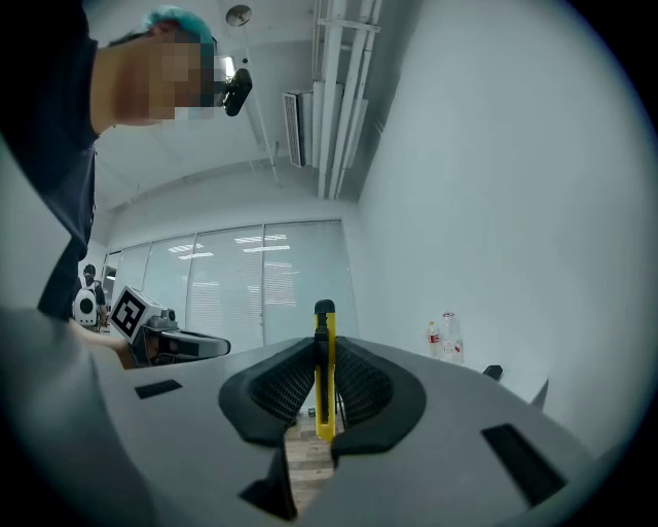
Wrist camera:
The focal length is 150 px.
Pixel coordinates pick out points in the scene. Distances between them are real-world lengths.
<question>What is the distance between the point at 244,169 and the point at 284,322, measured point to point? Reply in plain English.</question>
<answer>The distance is about 8.9 feet.</answer>
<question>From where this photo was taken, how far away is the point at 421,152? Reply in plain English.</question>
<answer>It's about 2.7 feet away.</answer>
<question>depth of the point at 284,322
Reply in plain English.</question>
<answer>Depth: 5.6 feet.</answer>
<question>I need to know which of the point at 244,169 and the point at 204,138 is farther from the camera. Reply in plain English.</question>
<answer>Probably the point at 244,169.</answer>
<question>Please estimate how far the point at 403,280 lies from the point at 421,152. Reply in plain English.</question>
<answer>Straight line: 3.2 feet.</answer>
